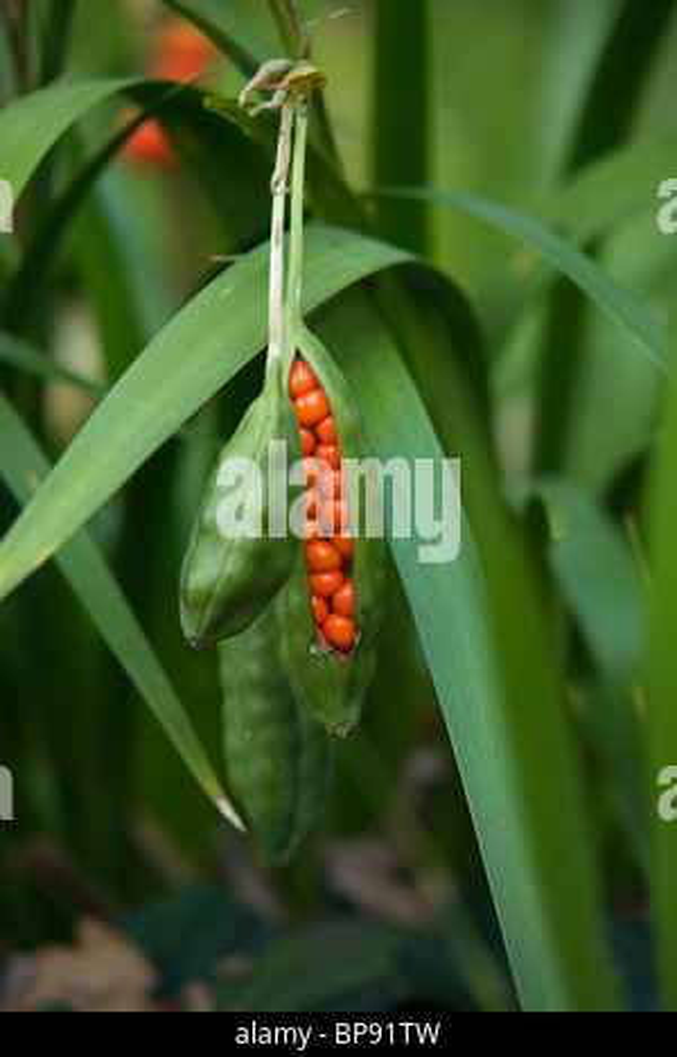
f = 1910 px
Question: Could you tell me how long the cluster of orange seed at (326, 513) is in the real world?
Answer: 1.9 inches

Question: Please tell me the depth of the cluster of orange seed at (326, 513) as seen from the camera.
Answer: 12.2 inches

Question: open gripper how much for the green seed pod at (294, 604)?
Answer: 0.6 inches

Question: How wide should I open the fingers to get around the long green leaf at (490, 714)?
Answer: 0.7 inches

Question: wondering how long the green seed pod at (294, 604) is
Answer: 2.4 inches

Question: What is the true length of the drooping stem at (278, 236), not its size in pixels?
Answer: 1.7 inches

